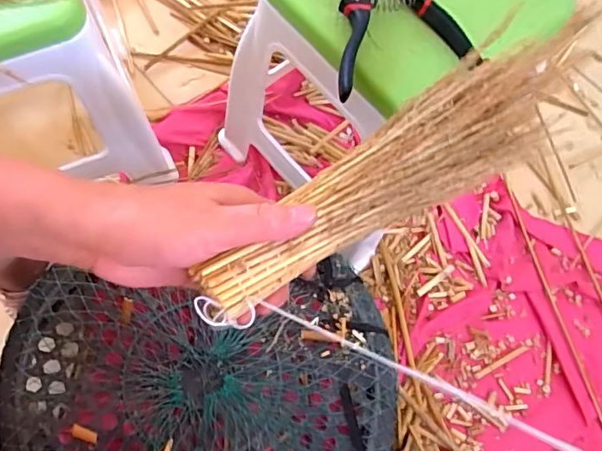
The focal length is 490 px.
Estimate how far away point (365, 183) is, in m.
0.275
